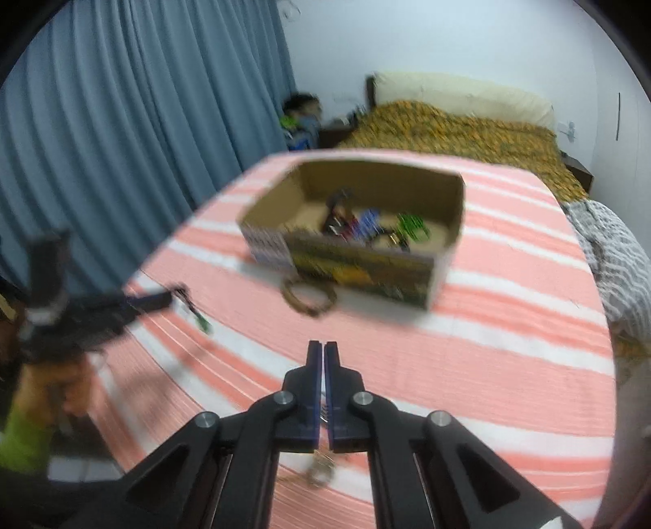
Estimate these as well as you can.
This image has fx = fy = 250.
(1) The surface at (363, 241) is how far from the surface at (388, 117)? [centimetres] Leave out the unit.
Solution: 183.9
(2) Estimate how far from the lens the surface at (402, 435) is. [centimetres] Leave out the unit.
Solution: 6.4
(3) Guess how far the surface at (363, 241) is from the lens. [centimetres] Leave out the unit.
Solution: 37.7
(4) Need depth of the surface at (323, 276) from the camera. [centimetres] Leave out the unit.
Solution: 33.2
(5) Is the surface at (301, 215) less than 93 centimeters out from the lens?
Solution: yep
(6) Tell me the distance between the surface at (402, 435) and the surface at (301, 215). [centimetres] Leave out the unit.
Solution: 43.8
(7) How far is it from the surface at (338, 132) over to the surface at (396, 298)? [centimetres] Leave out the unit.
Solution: 227.8
